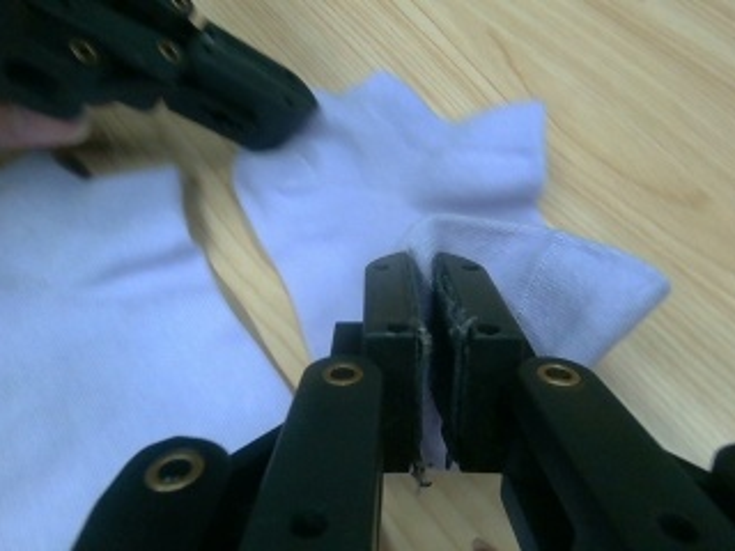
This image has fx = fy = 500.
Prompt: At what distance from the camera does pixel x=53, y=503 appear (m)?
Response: 0.128 meters

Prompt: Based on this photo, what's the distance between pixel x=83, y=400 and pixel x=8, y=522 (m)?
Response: 0.033 meters

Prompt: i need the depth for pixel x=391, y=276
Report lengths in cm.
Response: 9.2 centimeters

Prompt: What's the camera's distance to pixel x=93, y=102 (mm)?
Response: 127 millimeters

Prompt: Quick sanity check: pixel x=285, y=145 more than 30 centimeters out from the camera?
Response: no

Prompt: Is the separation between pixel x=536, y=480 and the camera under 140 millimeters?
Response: yes

